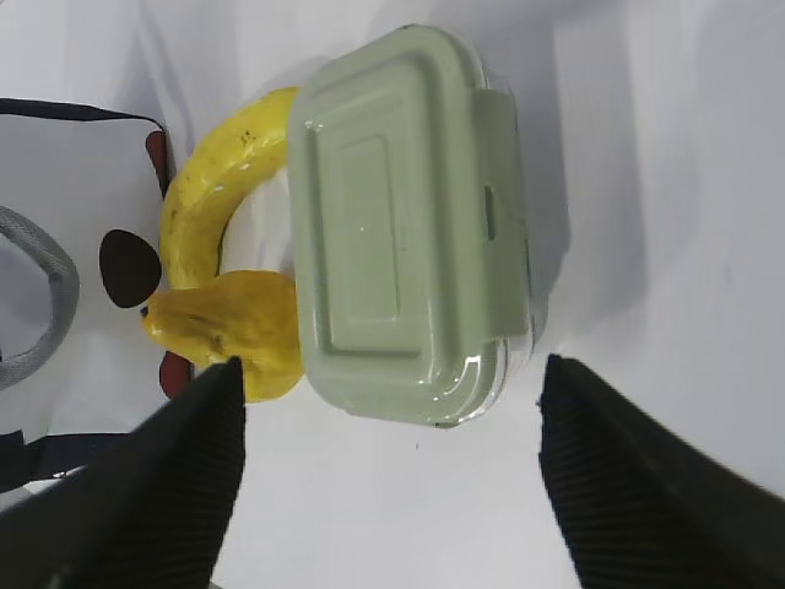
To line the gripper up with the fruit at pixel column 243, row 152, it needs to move 0.078 m to the left.
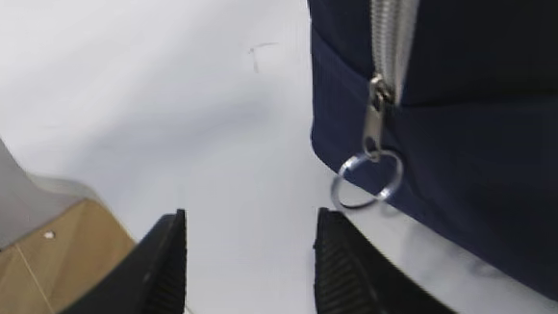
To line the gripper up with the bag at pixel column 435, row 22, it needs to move 0.048 m to the right.
